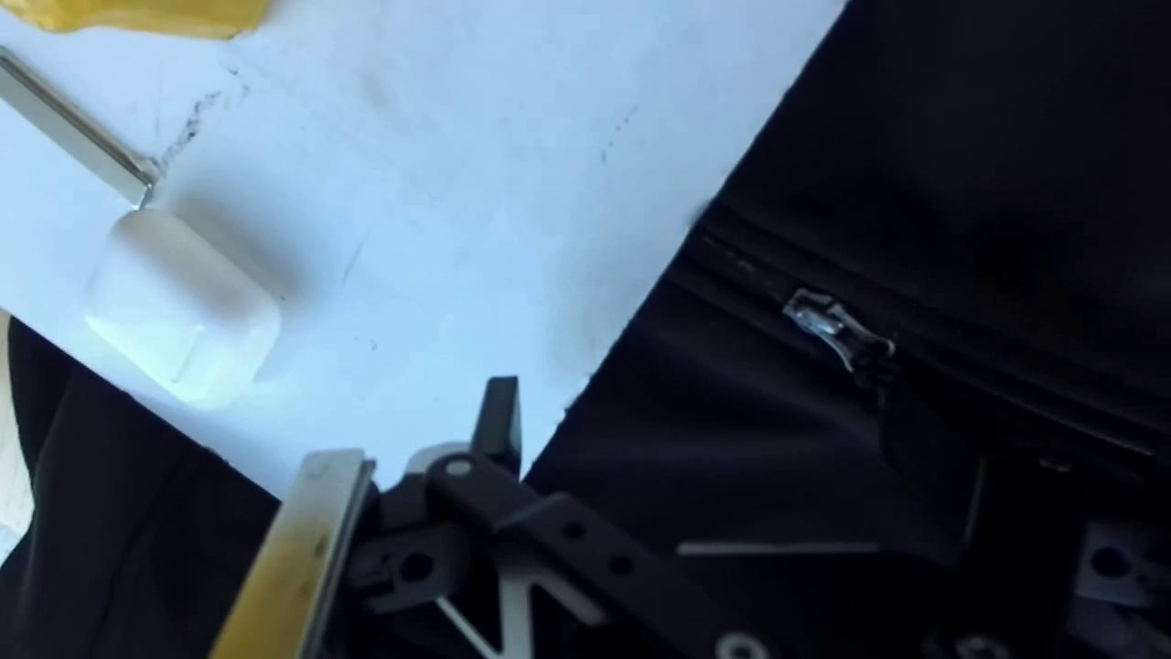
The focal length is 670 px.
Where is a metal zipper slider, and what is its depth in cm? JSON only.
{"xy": [815, 309], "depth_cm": 16.6}
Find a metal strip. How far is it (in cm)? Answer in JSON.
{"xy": [42, 106], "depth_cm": 19.0}
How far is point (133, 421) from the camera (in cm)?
21.7
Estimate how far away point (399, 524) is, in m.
0.111
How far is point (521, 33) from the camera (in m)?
0.156
